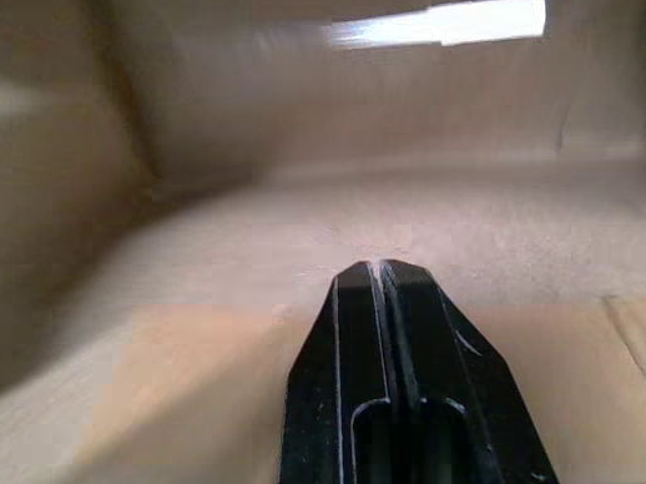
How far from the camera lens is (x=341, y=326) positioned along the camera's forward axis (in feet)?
0.242

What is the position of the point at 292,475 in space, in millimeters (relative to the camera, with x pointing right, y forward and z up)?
(-4, 57, -27)

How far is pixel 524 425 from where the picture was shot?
0.199 feet

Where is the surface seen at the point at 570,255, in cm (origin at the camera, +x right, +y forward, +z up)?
(6.6, 13.1, -0.4)

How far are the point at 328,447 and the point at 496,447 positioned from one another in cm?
2.0

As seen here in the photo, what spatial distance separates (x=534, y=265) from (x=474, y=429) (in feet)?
0.272

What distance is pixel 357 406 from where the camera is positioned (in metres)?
0.061

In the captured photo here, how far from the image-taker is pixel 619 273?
12.2 centimetres

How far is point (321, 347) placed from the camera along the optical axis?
0.234 ft

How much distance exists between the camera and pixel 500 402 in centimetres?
6.2

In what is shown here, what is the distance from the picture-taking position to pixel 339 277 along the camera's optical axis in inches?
3.36

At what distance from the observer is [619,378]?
3.65 inches

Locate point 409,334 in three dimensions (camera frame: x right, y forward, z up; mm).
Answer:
(12, 69, -13)

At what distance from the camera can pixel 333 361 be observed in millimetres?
68

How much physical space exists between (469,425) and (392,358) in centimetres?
1.4
